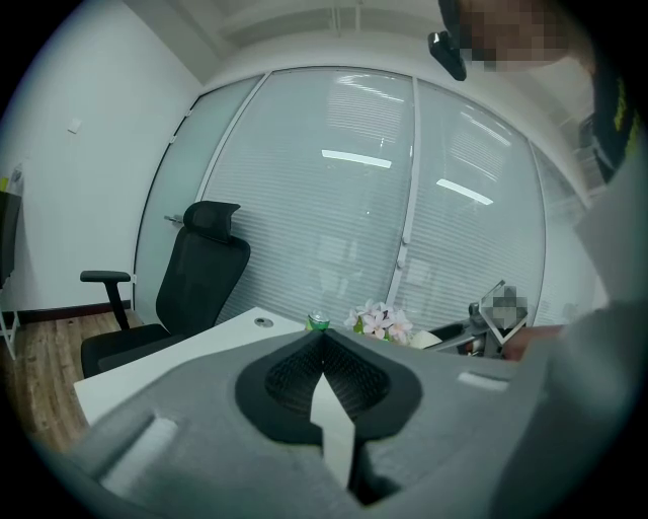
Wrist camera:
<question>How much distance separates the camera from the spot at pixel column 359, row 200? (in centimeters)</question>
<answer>62.9 centimeters</answer>
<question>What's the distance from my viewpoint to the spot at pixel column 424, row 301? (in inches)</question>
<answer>22.4 inches</answer>
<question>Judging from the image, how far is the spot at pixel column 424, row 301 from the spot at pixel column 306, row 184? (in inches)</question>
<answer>28.9 inches</answer>
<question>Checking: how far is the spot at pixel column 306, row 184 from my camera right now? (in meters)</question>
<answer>0.663 meters</answer>
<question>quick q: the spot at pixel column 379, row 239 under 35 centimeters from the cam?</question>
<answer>no</answer>
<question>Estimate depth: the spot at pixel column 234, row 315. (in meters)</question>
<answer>0.683 meters</answer>
